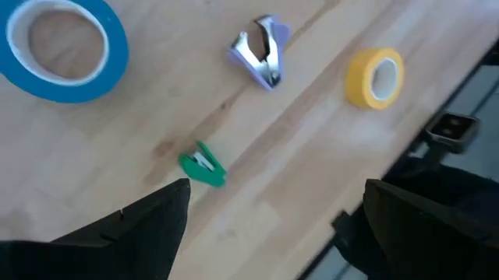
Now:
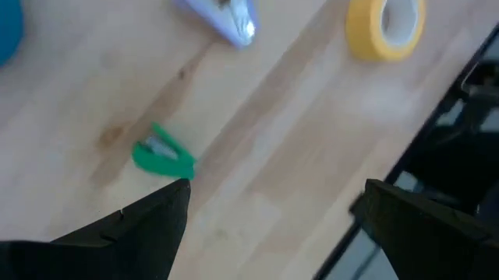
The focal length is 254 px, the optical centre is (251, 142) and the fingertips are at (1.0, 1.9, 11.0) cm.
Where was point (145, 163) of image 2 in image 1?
[190, 171]
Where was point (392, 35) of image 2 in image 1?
[378, 90]
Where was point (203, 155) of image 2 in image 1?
[229, 169]
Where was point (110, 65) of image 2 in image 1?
[174, 96]
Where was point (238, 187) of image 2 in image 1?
[250, 197]
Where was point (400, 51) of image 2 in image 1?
[382, 103]
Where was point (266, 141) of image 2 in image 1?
[276, 162]
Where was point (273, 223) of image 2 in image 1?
[272, 229]
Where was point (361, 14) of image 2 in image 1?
[357, 73]
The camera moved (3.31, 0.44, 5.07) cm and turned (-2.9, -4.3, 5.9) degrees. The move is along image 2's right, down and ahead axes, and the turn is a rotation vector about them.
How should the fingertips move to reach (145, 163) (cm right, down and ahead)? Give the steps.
In image 1: (190, 171)
Lens distortion: small
With the camera's turn undone = (190, 171) rotated by (2.9, 4.3, -5.9) degrees = (213, 163)
Shift in x = 213 - 145 = 68 px
Pixels from centre = 213 - 251 = -38 px
Depth = (focal length × move right - pixels from centre × move ahead) / shift = (254 × 3.31 - (-38) × 5.07) / 68 = (840.74 - (-192.66)) / 68 = 1033.4 / 68 = 15.2 cm
Right of the camera = (x - centre x) × depth / focal length = (145 - 251) × 15.2 / 254 = -6.3 cm
Down from the camera = (y - centre y) × depth / focal length = (163 - 142) × 15.2 / 254 = 1.3 cm
From the fingertips = (right, down, depth) - fingertips = (-6.3, 1.3, 15.2) - (1.0, 1.9, 11.0) = (-7.3, -0.6, 4.2) cm
Would the fingertips close on that exact spot? no
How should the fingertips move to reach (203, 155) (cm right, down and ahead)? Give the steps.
In image 1: (229, 169)
Lens distortion: small
With the camera's turn undone = (229, 169) rotated by (2.9, 4.3, -5.9) degrees = (250, 157)
Shift in x = 250 - 203 = 47 px
Pixels from centre = 250 - 251 = -1 px
Depth = (focal length × move right - pixels from centre × move ahead) / shift = (254 × 3.31 - (-1) × 5.07) / 47 = (840.74 - (-5.07)) / 47 = 845.81 / 47 = 18.0 cm
Right of the camera = (x - centre x) × depth / focal length = (203 - 251) × 18.0 / 254 = -3.4 cm
Down from the camera = (y - centre y) × depth / focal length = (155 - 142) × 18.0 / 254 = 0.9 cm
From the fingertips = (right, down, depth) - fingertips = (-3.4, 0.9, 18.0) - (1.0, 1.9, 11.0) = (-4.4, -1.0, 7.0) cm
Would the fingertips close on that exact spot? no
